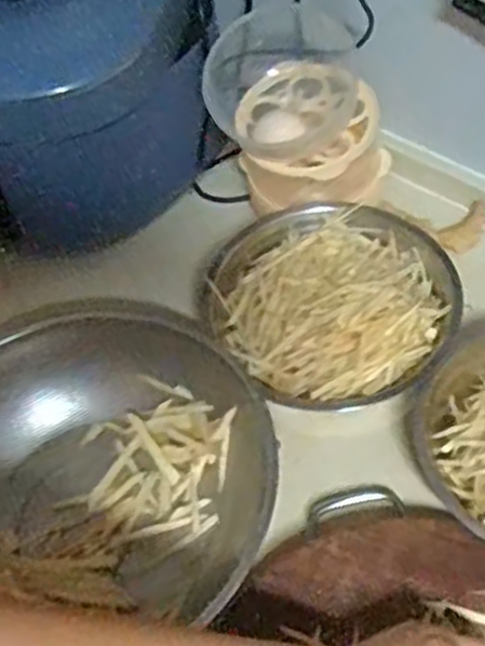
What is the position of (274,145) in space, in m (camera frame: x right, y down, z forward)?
(0.031, -0.162, 0.701)

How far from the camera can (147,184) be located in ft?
2.748

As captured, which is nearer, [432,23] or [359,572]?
[359,572]

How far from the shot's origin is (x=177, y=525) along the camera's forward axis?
2.165 feet

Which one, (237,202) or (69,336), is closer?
(69,336)

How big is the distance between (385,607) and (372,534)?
5.6 cm

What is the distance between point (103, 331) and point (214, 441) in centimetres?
14.1

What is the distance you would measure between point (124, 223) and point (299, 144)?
255 millimetres

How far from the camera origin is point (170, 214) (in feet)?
2.824

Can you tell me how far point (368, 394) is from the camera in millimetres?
640

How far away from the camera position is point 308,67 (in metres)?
0.764

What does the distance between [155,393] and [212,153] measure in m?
0.260

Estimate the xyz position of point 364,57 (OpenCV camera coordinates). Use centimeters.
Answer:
(12.4, -26.9, 76.8)

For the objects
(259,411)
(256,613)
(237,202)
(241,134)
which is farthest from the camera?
(237,202)

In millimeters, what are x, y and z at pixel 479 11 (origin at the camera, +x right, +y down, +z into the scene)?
(202, -266, 633)

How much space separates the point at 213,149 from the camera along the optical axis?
2.639ft

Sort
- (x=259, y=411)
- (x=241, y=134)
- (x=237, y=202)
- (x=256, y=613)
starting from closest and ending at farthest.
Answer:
(x=256, y=613) < (x=259, y=411) < (x=241, y=134) < (x=237, y=202)

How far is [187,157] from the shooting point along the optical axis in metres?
0.809

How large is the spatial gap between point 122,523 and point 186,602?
0.311 ft

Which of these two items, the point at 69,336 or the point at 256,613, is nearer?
the point at 256,613

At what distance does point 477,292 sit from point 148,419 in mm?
351

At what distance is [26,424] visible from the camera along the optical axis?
71.4 cm

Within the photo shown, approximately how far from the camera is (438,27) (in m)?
0.697
